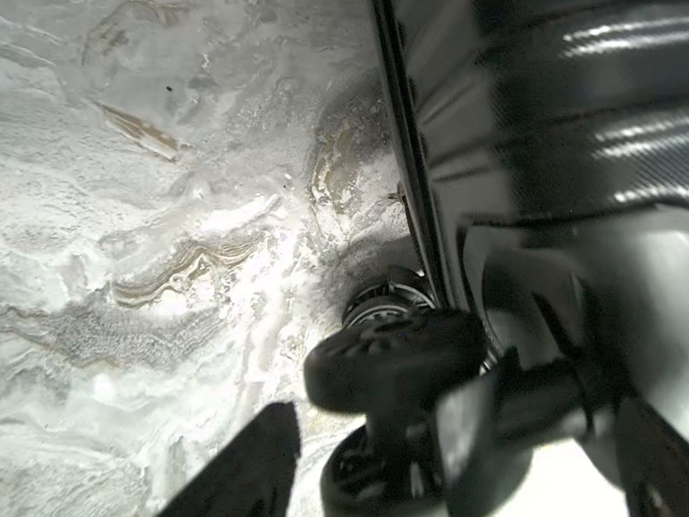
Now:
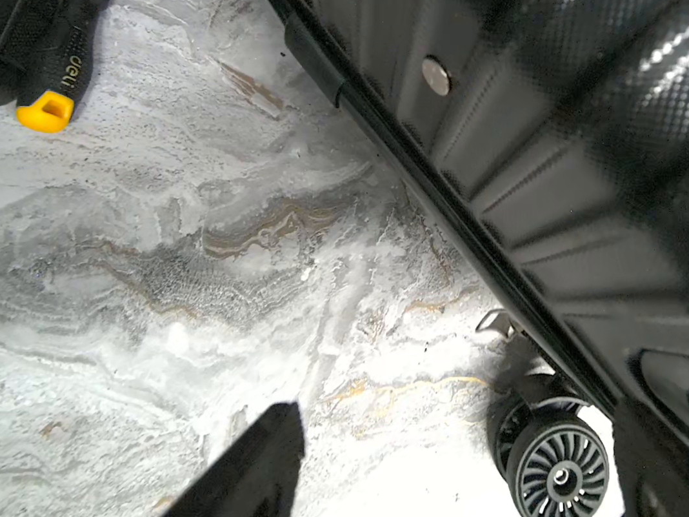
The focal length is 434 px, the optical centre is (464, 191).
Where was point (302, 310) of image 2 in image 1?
[224, 346]
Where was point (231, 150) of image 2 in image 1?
[128, 198]
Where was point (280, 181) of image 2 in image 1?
[185, 225]
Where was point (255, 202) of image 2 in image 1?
[162, 249]
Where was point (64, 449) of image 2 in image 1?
[9, 500]
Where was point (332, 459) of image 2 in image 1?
hidden
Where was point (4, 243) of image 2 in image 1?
out of view
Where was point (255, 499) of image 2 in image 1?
on the gripper
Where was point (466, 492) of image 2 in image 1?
hidden
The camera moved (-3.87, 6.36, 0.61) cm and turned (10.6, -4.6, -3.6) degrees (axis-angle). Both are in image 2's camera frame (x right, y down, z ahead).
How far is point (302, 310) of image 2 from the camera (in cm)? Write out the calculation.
Match in image 1: (224, 346)
Lens distortion: small, but non-square pixels can throw off triangulation
Estimated depth: about 24.8 cm
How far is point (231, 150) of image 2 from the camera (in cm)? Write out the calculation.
Match in image 1: (128, 198)
Lens distortion: small
With the camera's turn undone = (128, 198) rotated by (-10.6, 4.6, 3.6) degrees = (174, 257)
Disparity in y = 257 - 150 = 107 px
Pixels from centre = 257 - 191 = 66 px
Depth = (focal length * move down - pixels from centre * move ahead) / disparity = (434 * 6.36 - 66 * 0.61) / 107 = (2760.24 - 40.26) / 107 = 2719.98 / 107 = 25.4 cm
